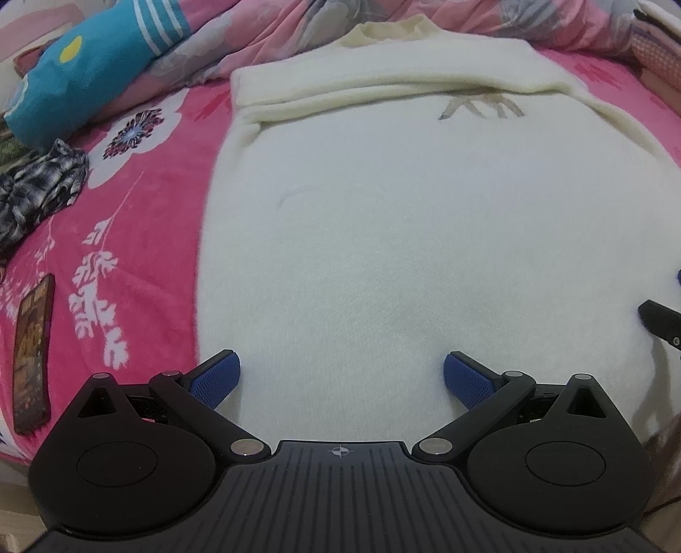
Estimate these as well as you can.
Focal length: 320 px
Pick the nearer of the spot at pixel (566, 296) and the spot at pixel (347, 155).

spot at pixel (566, 296)

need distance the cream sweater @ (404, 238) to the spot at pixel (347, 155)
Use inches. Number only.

3.7

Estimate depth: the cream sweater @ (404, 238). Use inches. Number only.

7.2

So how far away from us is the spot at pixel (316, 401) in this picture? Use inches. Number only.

5.6

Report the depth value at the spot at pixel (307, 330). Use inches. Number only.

6.3

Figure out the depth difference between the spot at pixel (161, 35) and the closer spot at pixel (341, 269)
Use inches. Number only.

6.4

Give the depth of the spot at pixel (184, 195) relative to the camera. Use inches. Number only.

10.0

